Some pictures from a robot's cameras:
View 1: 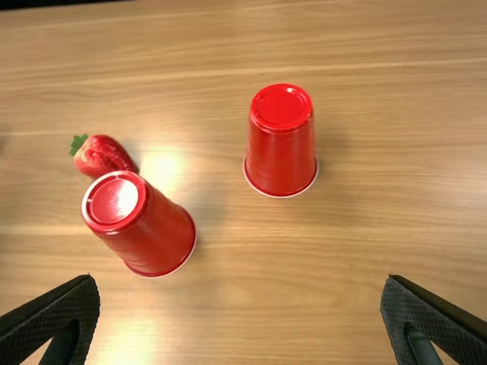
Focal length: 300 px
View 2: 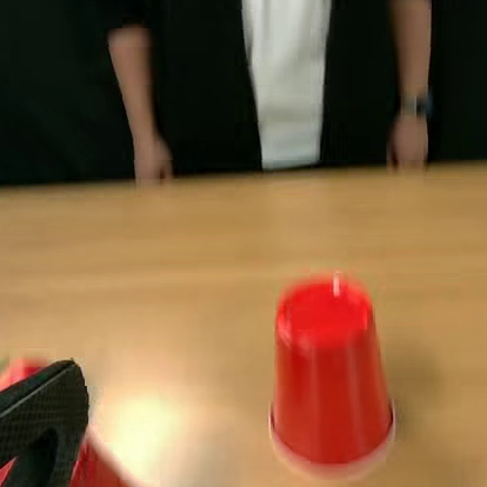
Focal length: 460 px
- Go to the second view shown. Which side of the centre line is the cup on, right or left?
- Right.
